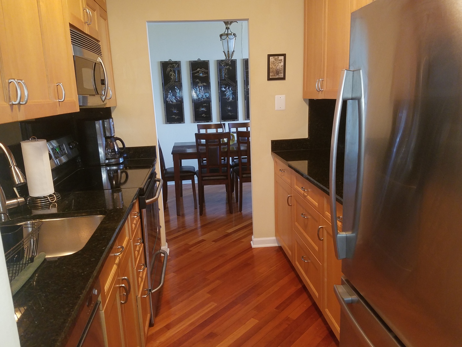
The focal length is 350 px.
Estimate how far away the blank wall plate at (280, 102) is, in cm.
300.6
